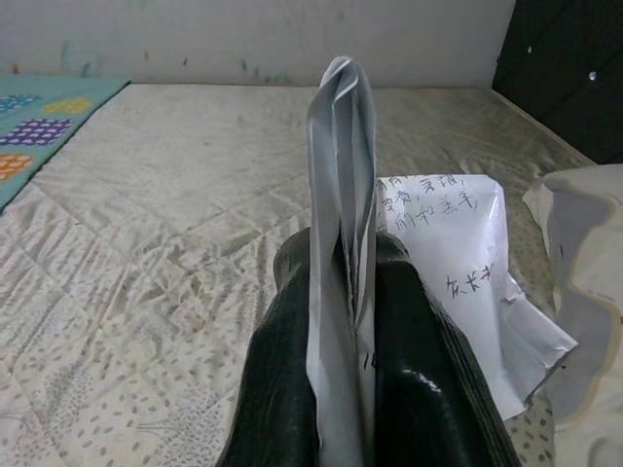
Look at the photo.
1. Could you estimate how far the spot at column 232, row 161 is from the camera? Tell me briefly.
87.6 cm from the camera.
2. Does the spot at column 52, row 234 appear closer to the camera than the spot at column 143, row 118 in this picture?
yes
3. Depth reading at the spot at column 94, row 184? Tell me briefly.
About 78.4 cm.
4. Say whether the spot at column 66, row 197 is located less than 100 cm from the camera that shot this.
yes
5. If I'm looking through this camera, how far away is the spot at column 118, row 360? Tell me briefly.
47.3 cm.
